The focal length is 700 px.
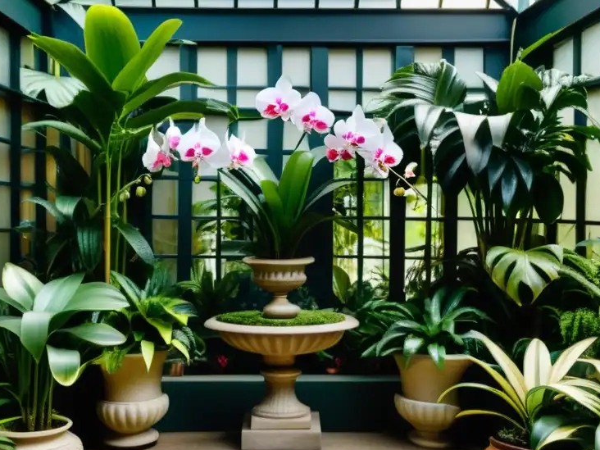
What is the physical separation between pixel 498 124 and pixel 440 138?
371 millimetres

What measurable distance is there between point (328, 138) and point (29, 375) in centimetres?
168

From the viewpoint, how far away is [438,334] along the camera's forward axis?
11.8ft

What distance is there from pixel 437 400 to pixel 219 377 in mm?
1228

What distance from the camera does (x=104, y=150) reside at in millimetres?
3555

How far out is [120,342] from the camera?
2.86 metres

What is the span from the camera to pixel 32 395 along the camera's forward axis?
303cm

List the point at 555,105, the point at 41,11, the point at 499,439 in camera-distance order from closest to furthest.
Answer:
1. the point at 499,439
2. the point at 555,105
3. the point at 41,11

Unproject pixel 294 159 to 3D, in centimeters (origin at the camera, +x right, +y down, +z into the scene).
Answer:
(-3, -33, 359)

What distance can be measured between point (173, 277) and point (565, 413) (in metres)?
2.61

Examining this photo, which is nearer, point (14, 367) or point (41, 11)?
point (14, 367)

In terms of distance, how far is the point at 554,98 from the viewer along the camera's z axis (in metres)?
3.28

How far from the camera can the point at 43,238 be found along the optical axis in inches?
158

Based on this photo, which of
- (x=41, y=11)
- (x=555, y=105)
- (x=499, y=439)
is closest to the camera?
(x=499, y=439)

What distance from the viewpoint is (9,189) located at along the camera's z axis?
13.2 ft

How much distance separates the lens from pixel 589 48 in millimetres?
3826

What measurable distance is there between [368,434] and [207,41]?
8.51 ft

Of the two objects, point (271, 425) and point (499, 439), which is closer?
point (499, 439)

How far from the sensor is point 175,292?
3.83m

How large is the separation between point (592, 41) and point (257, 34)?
6.51 feet

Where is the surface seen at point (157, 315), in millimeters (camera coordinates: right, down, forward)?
(-707, 449, 3489)

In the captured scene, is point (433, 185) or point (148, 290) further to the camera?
point (433, 185)

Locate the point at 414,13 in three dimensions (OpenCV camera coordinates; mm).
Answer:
(726, -1342, 4462)
